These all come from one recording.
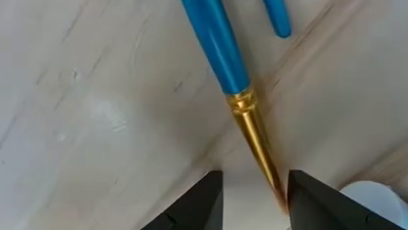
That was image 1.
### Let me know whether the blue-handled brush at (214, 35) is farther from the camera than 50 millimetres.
Yes.

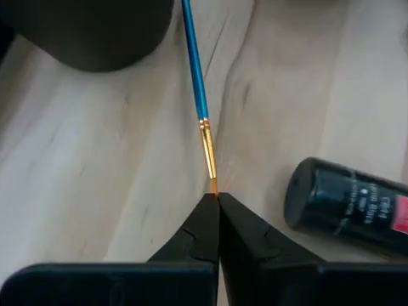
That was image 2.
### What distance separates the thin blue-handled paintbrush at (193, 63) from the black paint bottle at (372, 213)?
107 millimetres.

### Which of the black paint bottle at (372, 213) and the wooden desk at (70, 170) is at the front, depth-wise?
The black paint bottle.

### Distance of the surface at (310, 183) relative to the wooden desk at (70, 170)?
115 millimetres.

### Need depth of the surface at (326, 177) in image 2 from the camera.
112 millimetres.

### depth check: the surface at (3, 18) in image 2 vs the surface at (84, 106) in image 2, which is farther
The surface at (84, 106) in image 2.

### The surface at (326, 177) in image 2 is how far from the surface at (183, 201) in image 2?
66 millimetres.

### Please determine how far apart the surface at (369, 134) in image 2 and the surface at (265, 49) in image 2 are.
73 millimetres.

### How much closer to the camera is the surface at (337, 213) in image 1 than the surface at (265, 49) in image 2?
87 millimetres.

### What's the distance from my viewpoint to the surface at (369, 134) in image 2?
148 millimetres.

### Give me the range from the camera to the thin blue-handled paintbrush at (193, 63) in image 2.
147 millimetres.

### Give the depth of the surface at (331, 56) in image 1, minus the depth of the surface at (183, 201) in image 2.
-53 millimetres.

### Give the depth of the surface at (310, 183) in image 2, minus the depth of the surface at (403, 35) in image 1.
29 millimetres.

